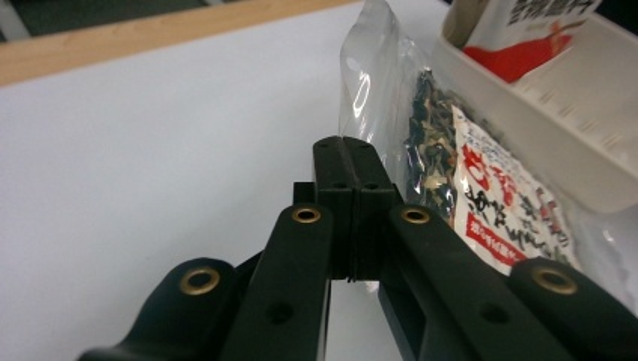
please estimate depth for the point at (282, 56)
Use inches.
12.3 inches
Who is nearer to the camera, the point at (104, 206) or the point at (20, 44)?
the point at (104, 206)
What depth would a depth sensor at the camera report for the point at (280, 121) (inches)?
10.3 inches
Q: distance between the point at (187, 238) and the point at (104, 206) (inches)?
2.0 inches
how far the point at (280, 121) from the point at (20, 44)
Use inches.
8.7 inches
